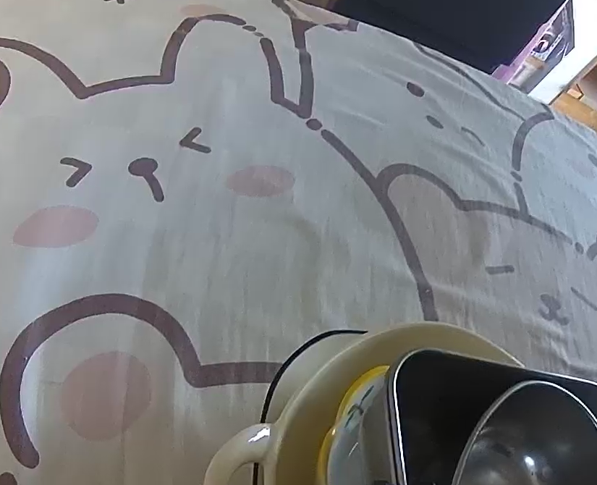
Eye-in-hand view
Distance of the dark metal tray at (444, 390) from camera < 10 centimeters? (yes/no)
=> No
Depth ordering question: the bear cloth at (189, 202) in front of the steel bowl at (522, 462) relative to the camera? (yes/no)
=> No
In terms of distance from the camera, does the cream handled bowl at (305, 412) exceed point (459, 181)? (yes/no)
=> No
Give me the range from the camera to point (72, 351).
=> 25.3 centimeters
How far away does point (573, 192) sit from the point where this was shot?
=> 53.9 centimeters
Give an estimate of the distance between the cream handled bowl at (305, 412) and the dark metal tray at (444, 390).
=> 6.1 centimeters
